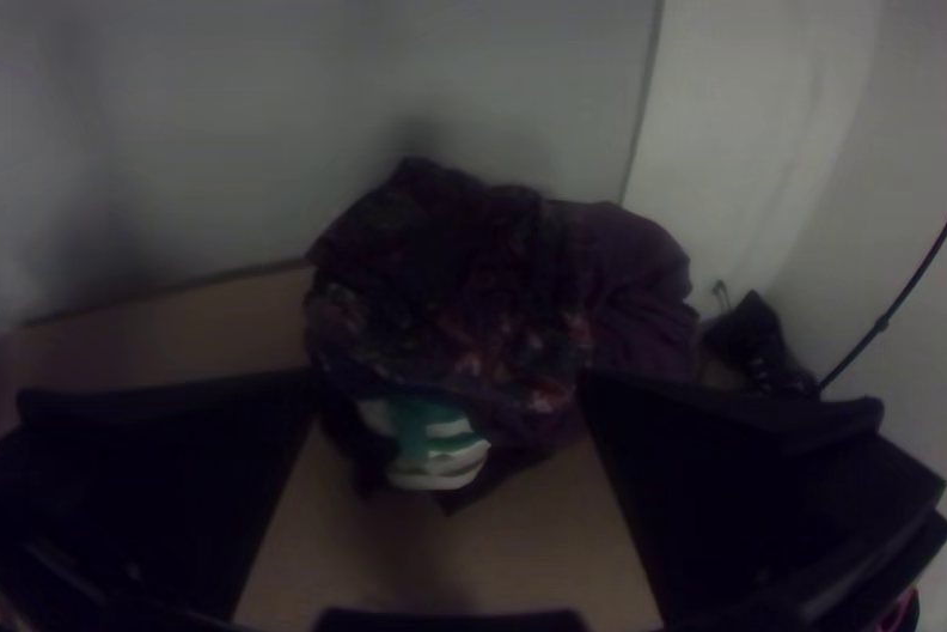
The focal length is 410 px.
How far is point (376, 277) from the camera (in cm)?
27.6
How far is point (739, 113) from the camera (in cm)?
72.1
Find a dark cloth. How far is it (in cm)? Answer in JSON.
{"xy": [490, 287], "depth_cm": 25.7}
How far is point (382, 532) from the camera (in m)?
0.35
